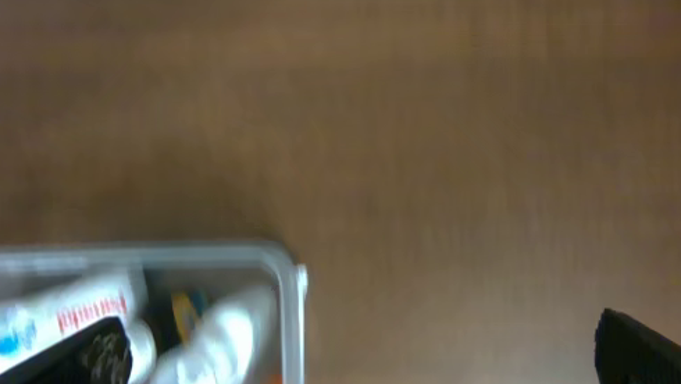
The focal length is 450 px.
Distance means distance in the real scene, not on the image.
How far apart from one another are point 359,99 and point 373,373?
0.208 m

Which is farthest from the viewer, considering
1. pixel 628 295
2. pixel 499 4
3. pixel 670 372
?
pixel 499 4

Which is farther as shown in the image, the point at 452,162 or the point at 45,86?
the point at 45,86

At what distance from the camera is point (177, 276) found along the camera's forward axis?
35.1cm

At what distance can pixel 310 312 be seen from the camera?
34.2 centimetres

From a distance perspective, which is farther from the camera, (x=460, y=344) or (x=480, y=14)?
(x=480, y=14)

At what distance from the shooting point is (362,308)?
1.116 feet

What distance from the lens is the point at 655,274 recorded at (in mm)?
329

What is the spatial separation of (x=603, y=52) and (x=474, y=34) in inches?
4.03

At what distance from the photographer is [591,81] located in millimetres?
348

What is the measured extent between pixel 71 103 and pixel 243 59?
14.9cm

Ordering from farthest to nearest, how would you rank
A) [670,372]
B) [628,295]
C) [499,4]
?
[499,4], [628,295], [670,372]

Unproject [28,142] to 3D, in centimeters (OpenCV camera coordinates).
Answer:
(-25.9, -4.1, 37.2)

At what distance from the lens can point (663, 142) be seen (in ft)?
1.113

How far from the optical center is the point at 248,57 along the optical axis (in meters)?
0.368

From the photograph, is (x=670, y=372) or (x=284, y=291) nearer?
(x=670, y=372)

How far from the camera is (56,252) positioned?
1.181 feet

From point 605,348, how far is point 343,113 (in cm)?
29.3

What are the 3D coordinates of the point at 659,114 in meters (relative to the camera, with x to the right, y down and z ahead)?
(0.247, -0.060, 0.342)

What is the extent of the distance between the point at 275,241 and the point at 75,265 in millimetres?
160

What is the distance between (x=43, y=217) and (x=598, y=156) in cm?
44.0

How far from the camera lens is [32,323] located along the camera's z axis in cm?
31.8

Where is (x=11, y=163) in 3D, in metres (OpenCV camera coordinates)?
(-0.271, -0.024, 0.371)
